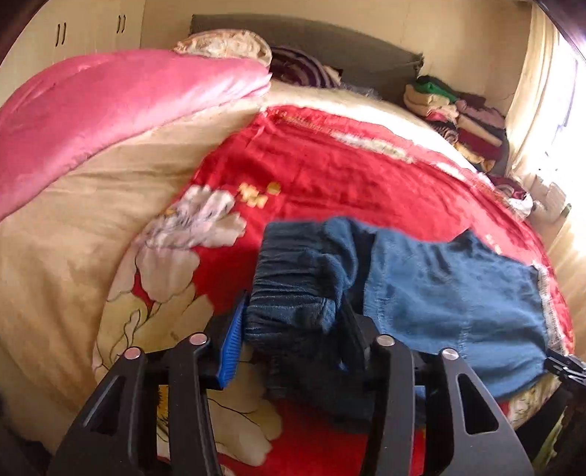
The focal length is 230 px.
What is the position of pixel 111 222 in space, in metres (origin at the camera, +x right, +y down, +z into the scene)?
(-0.189, -0.016, 0.181)

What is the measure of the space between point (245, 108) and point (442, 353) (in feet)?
2.236

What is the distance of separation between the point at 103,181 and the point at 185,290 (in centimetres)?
24.4

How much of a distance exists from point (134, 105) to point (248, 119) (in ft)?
0.888

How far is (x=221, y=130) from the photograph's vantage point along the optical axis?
1.328 ft

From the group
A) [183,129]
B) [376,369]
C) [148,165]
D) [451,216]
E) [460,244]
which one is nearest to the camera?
[376,369]

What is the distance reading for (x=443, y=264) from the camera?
0.651ft

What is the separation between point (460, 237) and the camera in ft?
0.799

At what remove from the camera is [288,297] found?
0.111 metres

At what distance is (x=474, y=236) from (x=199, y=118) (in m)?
0.596

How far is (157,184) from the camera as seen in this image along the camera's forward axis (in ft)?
0.803

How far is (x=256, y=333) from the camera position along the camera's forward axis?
10.5 cm

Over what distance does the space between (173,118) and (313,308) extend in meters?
0.526

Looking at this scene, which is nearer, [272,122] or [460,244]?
[460,244]

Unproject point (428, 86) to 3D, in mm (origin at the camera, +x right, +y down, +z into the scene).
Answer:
(1062, -1186, 1256)

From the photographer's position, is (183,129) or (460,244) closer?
(460,244)

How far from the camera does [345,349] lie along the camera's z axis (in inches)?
3.51

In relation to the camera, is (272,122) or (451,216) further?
(272,122)

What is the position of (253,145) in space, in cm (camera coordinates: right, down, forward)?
(-5.3, -12.5, 28.5)

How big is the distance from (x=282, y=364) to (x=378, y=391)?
6.4cm

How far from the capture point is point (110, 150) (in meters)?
0.291

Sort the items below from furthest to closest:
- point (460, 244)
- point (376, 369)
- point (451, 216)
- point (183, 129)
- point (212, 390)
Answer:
1. point (183, 129)
2. point (451, 216)
3. point (460, 244)
4. point (212, 390)
5. point (376, 369)

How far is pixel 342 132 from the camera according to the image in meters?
0.473
